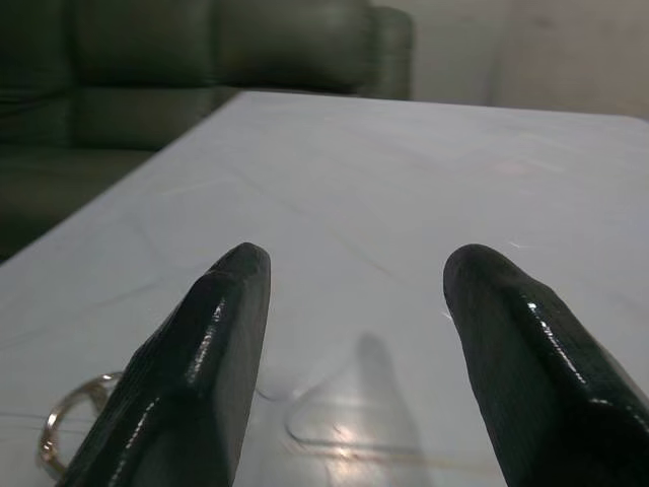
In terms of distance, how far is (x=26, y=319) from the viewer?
0.188 meters

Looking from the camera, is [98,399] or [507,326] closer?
[507,326]

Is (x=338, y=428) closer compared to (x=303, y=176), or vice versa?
(x=338, y=428)

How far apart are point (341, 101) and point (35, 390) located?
0.688 meters

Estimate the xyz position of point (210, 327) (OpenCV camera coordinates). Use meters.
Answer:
(-0.017, 0.014, 0.065)

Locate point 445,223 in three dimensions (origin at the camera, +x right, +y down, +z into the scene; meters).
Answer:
(0.093, -0.010, 0.309)

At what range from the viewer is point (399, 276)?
0.238 metres

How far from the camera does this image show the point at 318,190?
0.355 meters

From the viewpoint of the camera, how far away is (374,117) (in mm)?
675

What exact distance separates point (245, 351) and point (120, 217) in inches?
9.86

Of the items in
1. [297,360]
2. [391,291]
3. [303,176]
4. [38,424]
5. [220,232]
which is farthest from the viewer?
[303,176]

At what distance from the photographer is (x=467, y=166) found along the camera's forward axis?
44.4 centimetres

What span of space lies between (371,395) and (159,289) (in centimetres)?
12.2

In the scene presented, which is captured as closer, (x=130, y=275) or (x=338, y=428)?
(x=338, y=428)

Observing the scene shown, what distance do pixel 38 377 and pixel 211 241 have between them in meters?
0.123

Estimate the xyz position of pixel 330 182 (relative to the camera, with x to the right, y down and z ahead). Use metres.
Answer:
(0.008, -0.050, 0.375)

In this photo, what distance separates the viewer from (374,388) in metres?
0.164

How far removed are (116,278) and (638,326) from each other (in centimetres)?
27.4

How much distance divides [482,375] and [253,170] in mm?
338

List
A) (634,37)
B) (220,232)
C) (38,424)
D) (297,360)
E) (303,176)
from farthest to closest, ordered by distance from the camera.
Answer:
(634,37) > (303,176) > (220,232) > (297,360) > (38,424)

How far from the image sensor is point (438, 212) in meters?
0.326

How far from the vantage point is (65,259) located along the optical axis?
236 mm

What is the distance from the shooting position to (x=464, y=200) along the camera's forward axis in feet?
1.164
